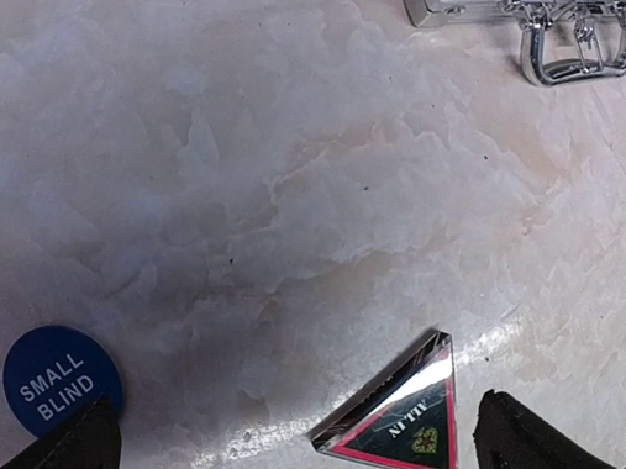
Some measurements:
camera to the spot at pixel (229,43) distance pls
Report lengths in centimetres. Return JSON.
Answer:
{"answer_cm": 16.4}
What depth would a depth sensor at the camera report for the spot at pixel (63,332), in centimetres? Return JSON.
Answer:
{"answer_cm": 13.9}
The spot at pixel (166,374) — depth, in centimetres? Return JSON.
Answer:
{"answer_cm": 15.0}
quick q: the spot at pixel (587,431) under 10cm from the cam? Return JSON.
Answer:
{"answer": false}
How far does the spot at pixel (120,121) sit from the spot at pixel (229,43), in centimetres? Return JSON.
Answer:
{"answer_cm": 5.4}
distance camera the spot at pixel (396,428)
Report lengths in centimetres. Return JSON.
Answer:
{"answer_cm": 15.9}
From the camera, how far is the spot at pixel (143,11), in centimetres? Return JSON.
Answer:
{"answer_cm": 15.6}
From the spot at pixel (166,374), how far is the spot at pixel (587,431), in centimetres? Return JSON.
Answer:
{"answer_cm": 22.0}
